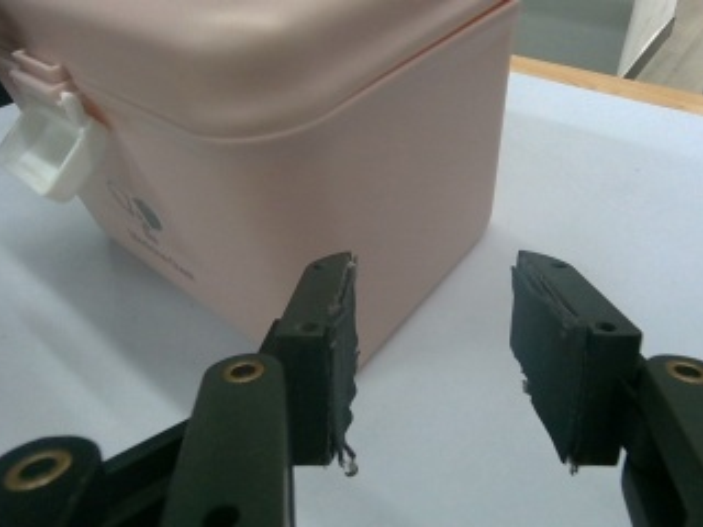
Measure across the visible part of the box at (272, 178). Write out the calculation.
Actual size ≈ 19.7 cm
Edge pixels: (25, 178), (493, 178)
Size in the image = 493 - 25 = 468 px
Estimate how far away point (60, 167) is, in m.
0.159
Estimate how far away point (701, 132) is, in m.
0.340
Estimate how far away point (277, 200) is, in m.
0.140
